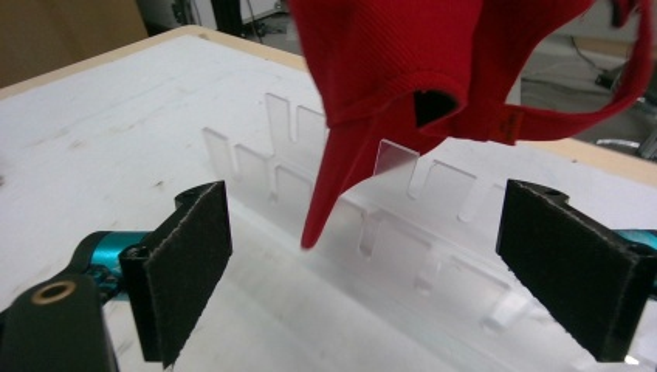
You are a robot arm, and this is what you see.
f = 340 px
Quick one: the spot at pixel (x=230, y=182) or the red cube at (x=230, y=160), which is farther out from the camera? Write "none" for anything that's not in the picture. none
Can the camera see the rack right now? (yes/no) Yes
